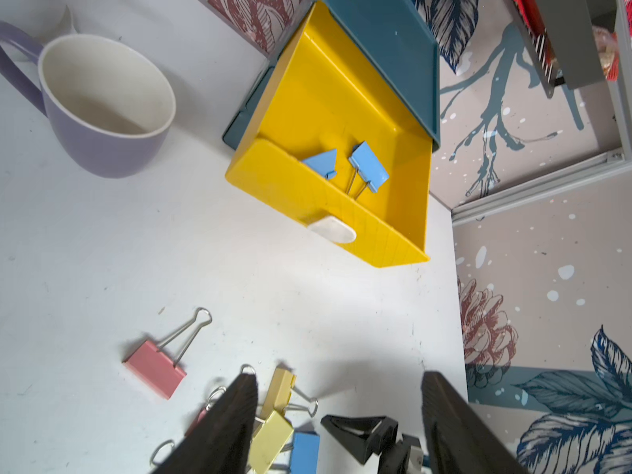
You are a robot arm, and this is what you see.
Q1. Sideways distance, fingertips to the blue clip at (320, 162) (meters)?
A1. 0.020 m to the left.

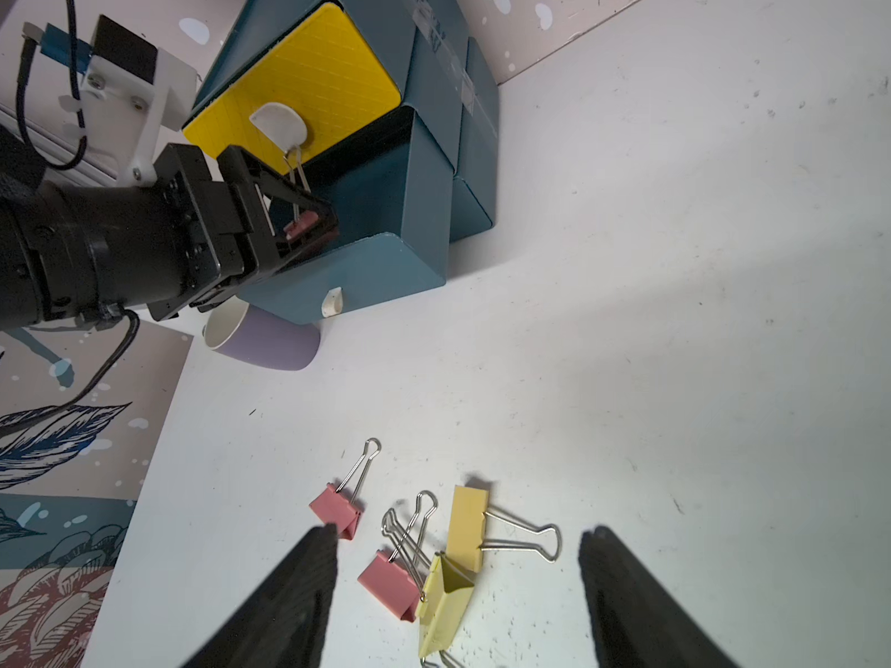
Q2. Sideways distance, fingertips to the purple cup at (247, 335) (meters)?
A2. 0.222 m to the left.

